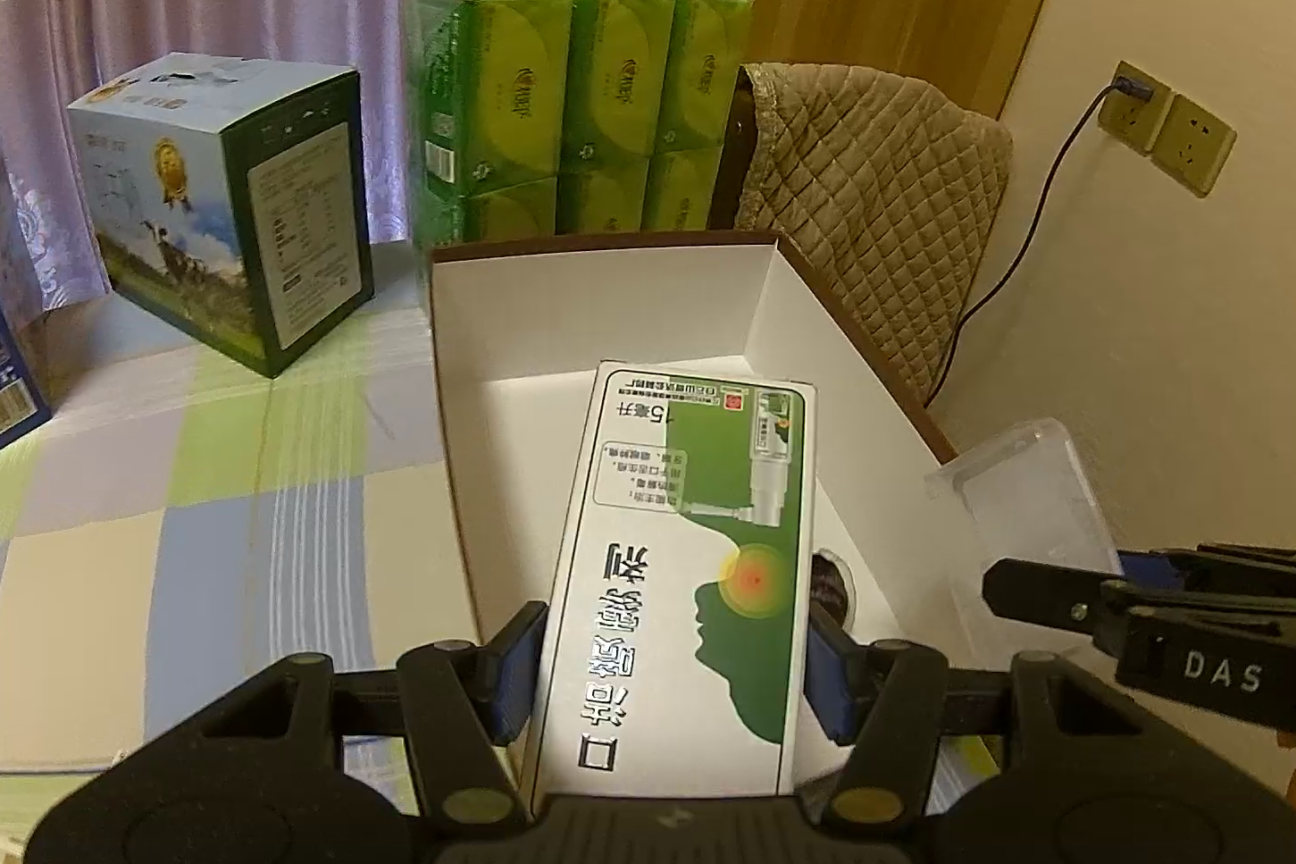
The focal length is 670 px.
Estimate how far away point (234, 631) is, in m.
0.31
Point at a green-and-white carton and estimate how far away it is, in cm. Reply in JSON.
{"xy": [673, 647], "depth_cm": 13.1}
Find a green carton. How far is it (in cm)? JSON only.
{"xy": [714, 18], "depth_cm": 41.9}
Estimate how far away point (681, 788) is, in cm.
11.7
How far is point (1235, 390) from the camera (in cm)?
52.9
